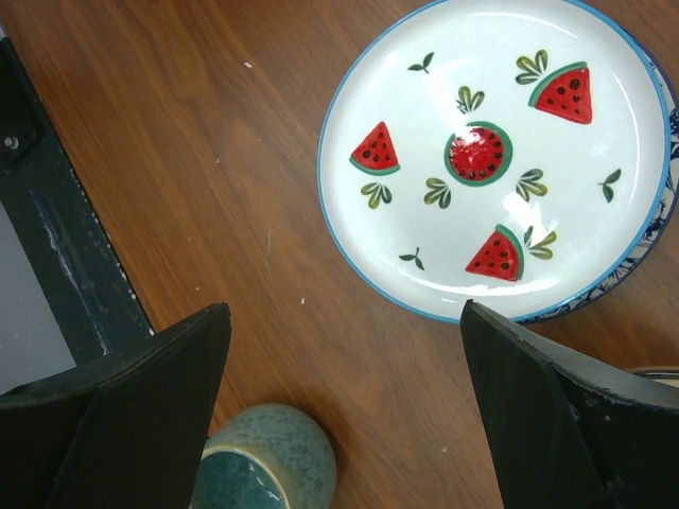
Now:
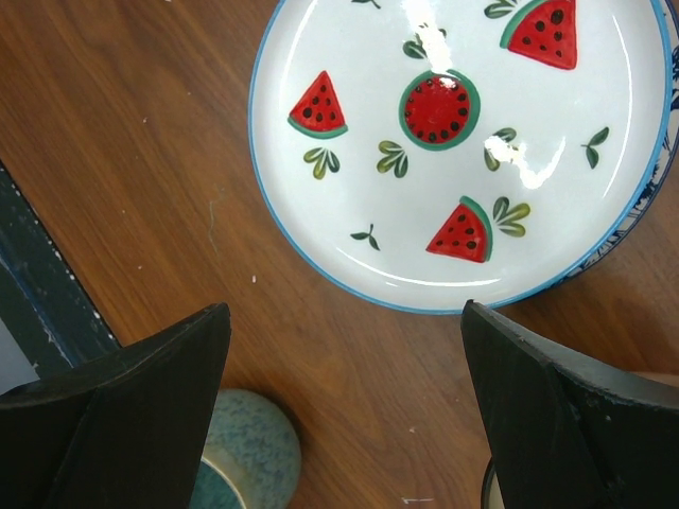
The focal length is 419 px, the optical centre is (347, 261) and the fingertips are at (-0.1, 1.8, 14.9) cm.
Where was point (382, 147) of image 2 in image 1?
[429, 183]
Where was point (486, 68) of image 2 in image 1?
[517, 122]
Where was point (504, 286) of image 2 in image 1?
[531, 302]
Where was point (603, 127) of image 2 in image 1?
[616, 169]
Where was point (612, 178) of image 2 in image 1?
[625, 211]
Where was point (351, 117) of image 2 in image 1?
[403, 158]
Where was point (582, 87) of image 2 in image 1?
[598, 138]
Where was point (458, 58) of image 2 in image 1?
[494, 114]
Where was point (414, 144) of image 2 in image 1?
[456, 181]
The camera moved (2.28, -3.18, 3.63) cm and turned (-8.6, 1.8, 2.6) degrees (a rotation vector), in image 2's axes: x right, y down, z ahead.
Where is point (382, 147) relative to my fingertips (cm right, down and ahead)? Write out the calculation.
Match in image 1: (429, 183)
Lens distortion: small
With the camera's turn undone = (429, 183) rotated by (8.6, -1.8, -2.6) degrees = (413, 113)
Shift in y = 113 - 147 = -34 px
Pixels from centre = 113 - 261 = -148 px
Depth = (focal length * move down - pixels from centre * move ahead) / shift = (419 * (-3.18) - (-148) * 3.63) / (-34) = (-1332.42 - (-537.24)) / (-34) = -795.18 / (-34) = 23.4 cm
Right of the camera = (x - centre x) * depth / focal length = (382 - 347) * 23.4 / 419 = 2.0 cm
Down from the camera = (y - centre y) * depth / focal length = (147 - 261) * 23.4 / 419 = -6.4 cm
From the fingertips = (right, down, depth) - fingertips = (2.0, -6.4, 23.4) - (-0.1, 1.8, 14.9) = (2.1, -8.2, 8.5) cm
Is that point where the fingertips would close? no
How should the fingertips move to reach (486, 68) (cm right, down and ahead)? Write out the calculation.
Match in image 1: (517, 122)
Lens distortion: small
With the camera's turn undone = (517, 122) rotated by (8.6, -1.8, -2.6) degrees = (504, 42)
Shift in y = 42 - 68 = -26 px
Pixels from centre = 42 - 261 = -219 px
Depth = (focal length * move down - pixels from centre * move ahead) / shift = (419 * (-3.18) - (-219) * 3.63) / (-26) = (-1332.42 - (-794.97)) / (-26) = -537.45 / (-26) = 20.7 cm
Right of the camera = (x - centre x) * depth / focal length = (486 - 347) * 20.7 / 419 = 6.9 cm
Down from the camera = (y - centre y) * depth / focal length = (68 - 261) * 20.7 / 419 = -9.5 cm
From the fingertips = (right, down, depth) - fingertips = (6.9, -9.5, 20.7) - (-0.1, 1.8, 14.9) = (7.0, -11.3, 5.8) cm
Is that point where the fingertips would close? no
